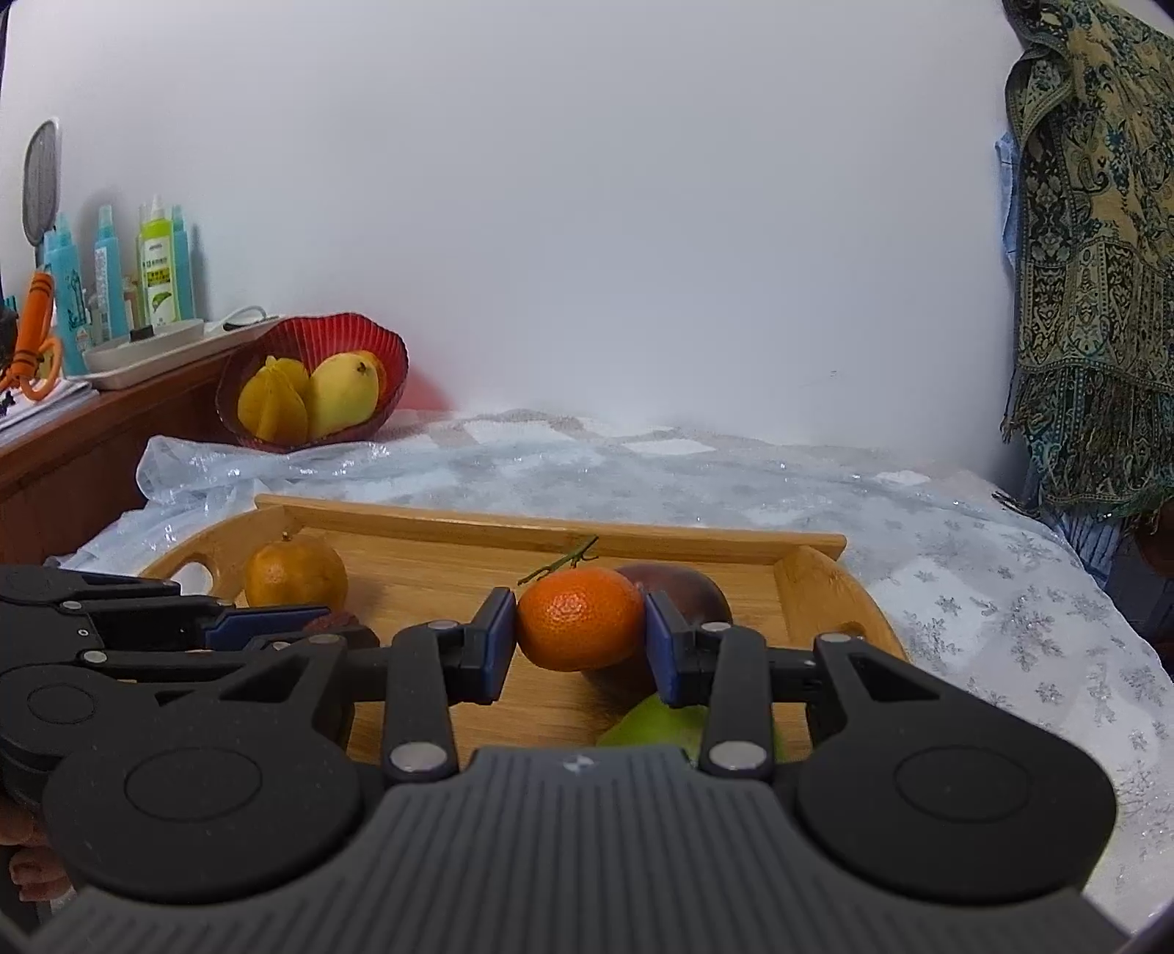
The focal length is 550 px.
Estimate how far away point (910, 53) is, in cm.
39.1
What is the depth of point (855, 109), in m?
0.442
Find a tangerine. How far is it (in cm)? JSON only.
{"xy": [580, 617], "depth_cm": 12.9}
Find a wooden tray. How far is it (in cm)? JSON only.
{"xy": [413, 564], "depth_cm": 29.8}
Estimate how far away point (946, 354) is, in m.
0.523
